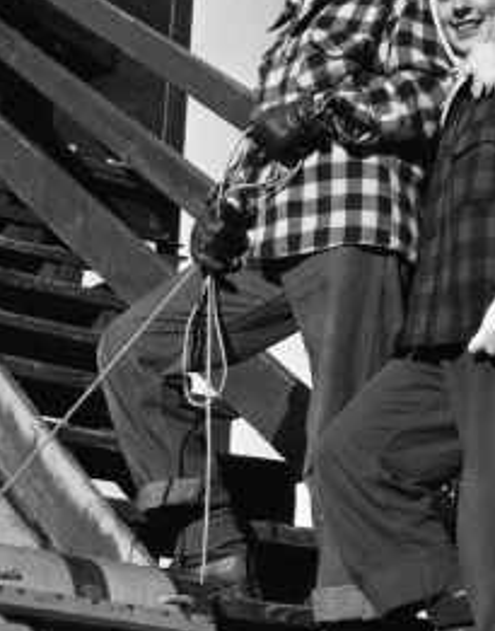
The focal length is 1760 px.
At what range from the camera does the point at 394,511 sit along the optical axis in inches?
143

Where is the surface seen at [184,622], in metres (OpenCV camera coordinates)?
(-0.12, 0.57, 3.29)

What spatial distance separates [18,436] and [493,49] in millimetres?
1443

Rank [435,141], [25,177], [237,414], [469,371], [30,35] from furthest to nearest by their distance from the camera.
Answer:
[30,35], [25,177], [237,414], [435,141], [469,371]

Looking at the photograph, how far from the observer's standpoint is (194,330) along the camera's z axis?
4315 mm

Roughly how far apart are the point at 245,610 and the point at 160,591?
0.54 meters

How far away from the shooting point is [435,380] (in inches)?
143

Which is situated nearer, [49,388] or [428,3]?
[428,3]

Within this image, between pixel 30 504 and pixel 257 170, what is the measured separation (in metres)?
0.97

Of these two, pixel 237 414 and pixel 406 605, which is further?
pixel 237 414

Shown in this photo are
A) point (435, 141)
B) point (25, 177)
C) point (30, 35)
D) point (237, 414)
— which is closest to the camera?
point (435, 141)

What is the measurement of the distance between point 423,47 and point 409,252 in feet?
1.59

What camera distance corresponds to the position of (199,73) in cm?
512

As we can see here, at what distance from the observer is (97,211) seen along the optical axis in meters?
6.09

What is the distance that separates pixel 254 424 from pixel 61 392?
2.90 ft

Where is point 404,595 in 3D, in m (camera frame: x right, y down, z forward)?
(0.32, 0.57, 3.57)

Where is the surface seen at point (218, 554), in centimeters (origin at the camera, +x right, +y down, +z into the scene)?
(-7, 59, 430)

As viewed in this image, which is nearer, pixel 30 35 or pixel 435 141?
pixel 435 141

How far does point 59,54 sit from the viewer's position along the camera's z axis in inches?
364

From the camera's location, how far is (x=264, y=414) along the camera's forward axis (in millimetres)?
4874

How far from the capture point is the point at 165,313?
439 centimetres

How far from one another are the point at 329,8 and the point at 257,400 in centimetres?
120

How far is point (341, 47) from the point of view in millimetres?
4145
